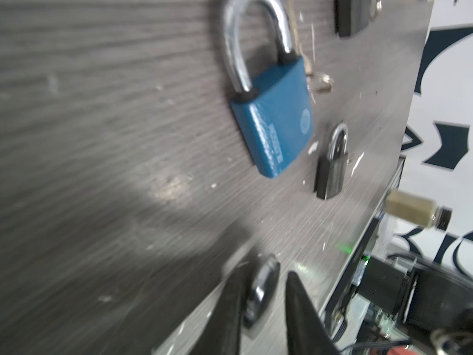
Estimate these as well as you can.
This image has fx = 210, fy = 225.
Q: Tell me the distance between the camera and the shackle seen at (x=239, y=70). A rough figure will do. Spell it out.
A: seven centimetres
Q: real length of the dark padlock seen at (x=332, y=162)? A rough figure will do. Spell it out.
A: five centimetres
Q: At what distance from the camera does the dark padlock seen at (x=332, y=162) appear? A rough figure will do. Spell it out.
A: fifteen centimetres
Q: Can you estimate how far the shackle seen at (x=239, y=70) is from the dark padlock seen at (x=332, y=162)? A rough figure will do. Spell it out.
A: ten centimetres
